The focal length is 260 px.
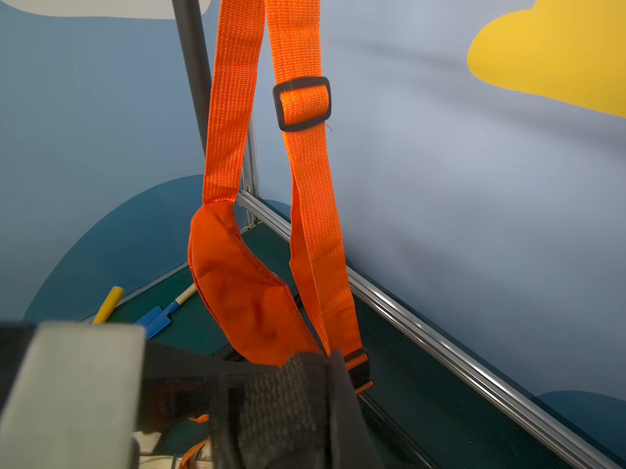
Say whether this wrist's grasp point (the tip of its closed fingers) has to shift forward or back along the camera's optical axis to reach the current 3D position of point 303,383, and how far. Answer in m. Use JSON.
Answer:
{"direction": "back", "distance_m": 0.024}

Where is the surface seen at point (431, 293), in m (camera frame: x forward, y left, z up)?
(0.526, -0.239, -0.108)

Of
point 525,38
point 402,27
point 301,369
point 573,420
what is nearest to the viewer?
point 301,369

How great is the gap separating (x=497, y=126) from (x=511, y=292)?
9.61 inches

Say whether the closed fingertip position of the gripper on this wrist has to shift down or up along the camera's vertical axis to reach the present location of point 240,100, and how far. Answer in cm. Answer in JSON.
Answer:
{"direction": "up", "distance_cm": 14.6}

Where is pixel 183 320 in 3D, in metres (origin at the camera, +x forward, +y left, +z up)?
(0.618, 0.297, -0.182)

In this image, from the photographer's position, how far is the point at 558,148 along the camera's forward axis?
1.000ft

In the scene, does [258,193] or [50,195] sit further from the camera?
[258,193]

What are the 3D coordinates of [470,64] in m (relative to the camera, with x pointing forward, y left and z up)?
(0.327, -0.203, 0.205)

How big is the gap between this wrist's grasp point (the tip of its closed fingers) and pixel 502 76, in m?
0.389

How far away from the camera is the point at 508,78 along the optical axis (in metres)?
0.308

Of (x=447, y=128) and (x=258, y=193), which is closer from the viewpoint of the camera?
(x=447, y=128)

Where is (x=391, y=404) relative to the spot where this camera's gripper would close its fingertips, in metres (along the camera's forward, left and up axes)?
(0.410, -0.147, -0.252)

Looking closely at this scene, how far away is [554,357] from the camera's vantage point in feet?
1.351

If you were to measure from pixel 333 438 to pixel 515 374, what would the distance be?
57.4cm

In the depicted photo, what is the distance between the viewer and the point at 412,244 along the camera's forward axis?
1.669 ft

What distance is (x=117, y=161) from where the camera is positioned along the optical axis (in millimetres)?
539

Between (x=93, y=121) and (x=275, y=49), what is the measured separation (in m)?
0.548

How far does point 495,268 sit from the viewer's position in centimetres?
41.7

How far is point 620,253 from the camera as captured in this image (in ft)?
1.004

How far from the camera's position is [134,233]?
2.086 ft

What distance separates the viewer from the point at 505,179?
0.356 meters

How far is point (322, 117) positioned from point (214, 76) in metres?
0.114

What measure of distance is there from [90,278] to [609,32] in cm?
92.0

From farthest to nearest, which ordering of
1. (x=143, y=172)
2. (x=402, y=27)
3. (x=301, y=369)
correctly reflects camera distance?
(x=143, y=172), (x=402, y=27), (x=301, y=369)

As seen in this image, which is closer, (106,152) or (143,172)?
(106,152)

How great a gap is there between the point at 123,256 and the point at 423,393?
724 mm
